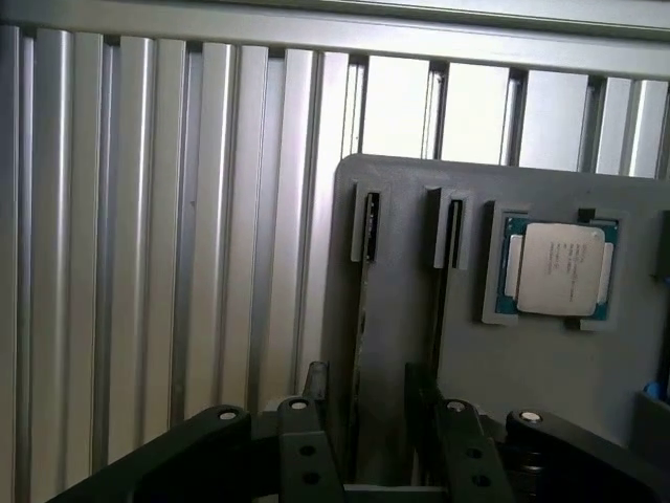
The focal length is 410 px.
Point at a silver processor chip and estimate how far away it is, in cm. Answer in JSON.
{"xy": [561, 256], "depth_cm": 18.7}
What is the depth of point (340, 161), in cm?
20.0
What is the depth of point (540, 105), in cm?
20.2
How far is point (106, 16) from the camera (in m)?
0.196
